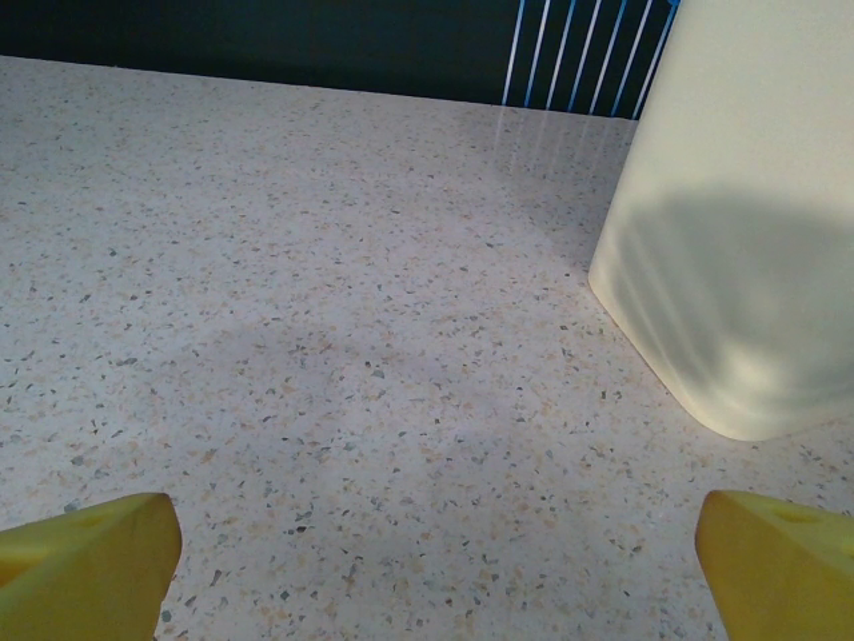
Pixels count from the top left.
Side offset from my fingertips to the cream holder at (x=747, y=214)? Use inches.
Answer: Just about 4.1 in right.
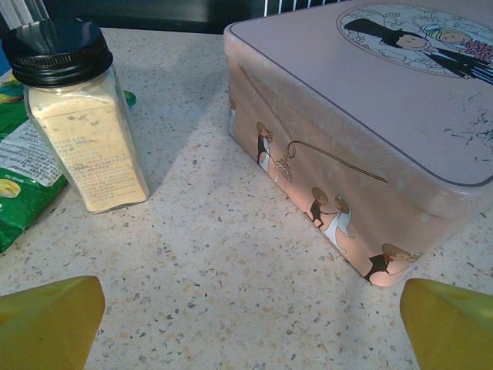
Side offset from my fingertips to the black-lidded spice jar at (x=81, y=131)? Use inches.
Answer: Just about 3.4 in left.
